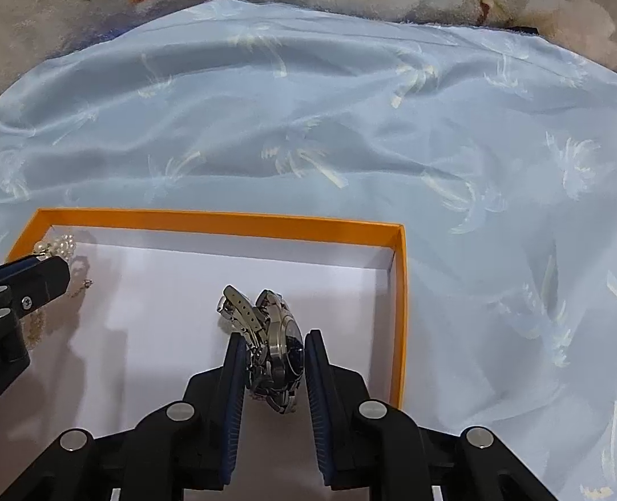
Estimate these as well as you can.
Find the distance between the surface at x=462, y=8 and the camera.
9.6 inches
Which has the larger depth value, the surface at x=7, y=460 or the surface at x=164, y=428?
the surface at x=7, y=460
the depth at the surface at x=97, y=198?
8.6 inches
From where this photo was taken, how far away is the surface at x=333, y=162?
8.0 inches
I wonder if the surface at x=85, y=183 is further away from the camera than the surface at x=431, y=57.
yes
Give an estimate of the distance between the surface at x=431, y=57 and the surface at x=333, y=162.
3.9 inches
